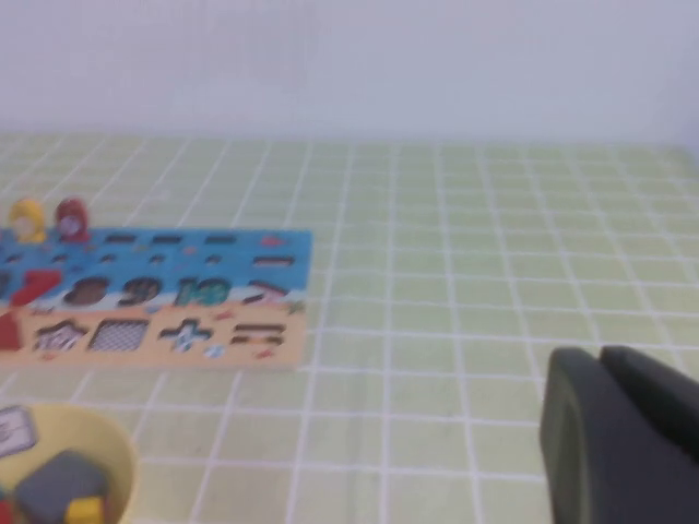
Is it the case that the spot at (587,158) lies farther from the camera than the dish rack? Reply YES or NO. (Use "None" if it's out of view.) None
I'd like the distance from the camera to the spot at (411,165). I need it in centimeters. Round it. 71
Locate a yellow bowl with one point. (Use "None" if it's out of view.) (116,452)
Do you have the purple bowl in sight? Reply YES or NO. NO
